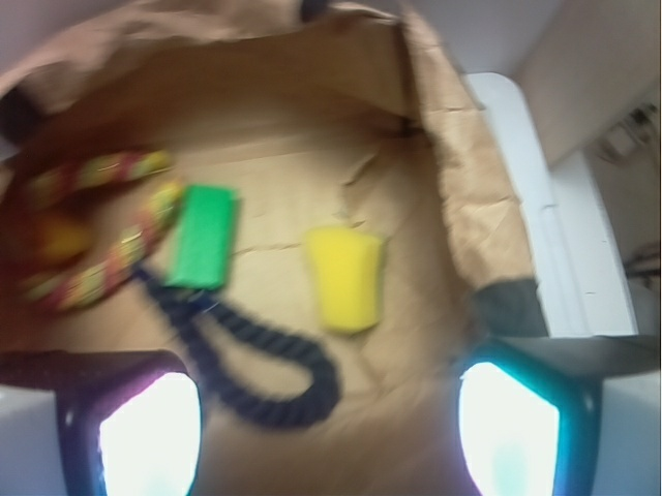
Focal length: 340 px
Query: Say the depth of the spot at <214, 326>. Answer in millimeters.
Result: 194 millimeters
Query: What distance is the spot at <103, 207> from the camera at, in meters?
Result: 0.210 meters
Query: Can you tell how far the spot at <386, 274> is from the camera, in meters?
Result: 0.203 meters
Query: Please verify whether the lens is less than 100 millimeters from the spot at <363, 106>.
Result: no
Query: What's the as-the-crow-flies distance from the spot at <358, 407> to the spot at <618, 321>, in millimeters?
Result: 165 millimeters
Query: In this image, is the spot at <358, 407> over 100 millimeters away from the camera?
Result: yes
